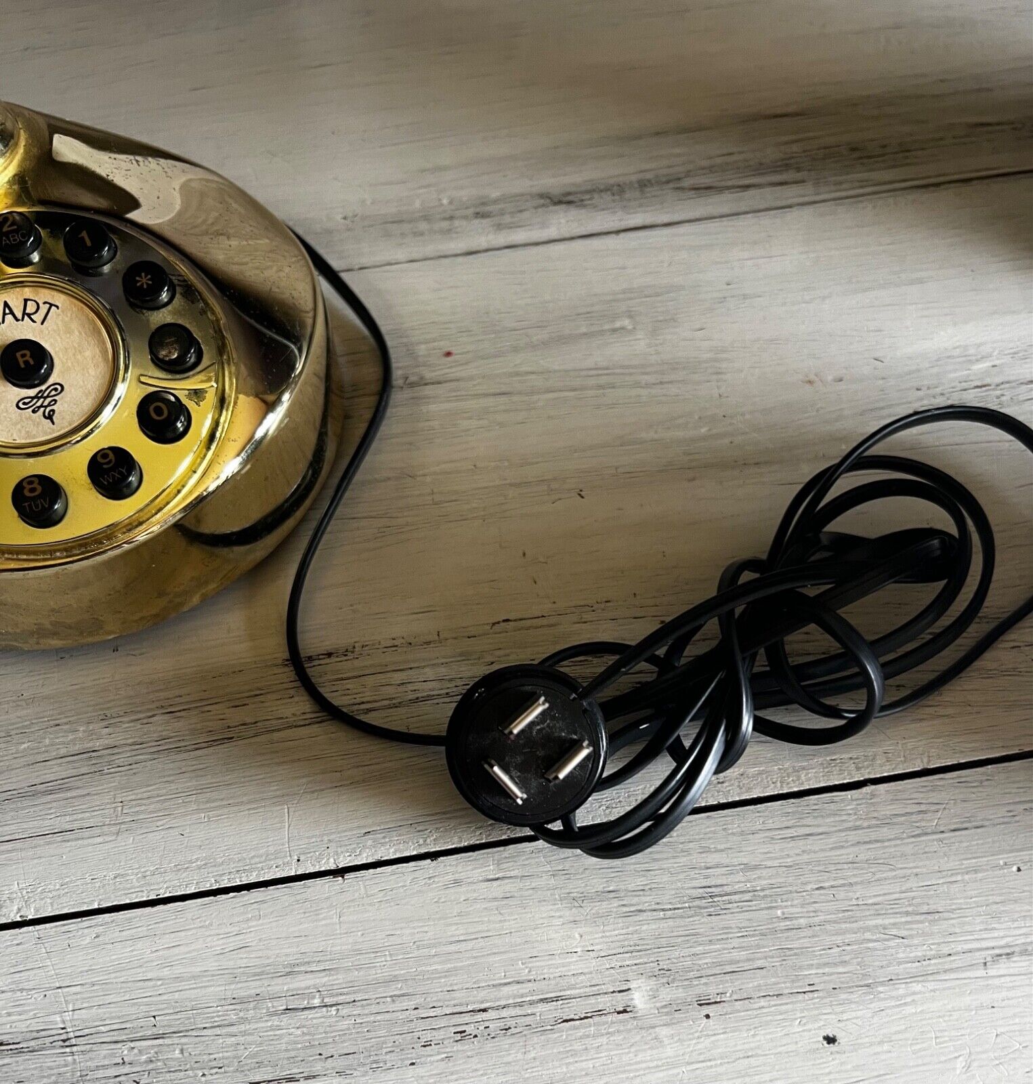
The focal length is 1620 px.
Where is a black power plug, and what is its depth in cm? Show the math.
Position in the image: (525, 746)
Opposite edges: (444, 740), (605, 751)
Apparent span = sqrt((605 - 444)**2 + (751 - 740)**2) = 161 px
True span ~ 3.6 cm
Depth = focal length * true span / apparent span = 1620 * 3.6 / 161 = 36.2 cm
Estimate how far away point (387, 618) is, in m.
0.412
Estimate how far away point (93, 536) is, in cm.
37.1
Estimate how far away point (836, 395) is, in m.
0.427
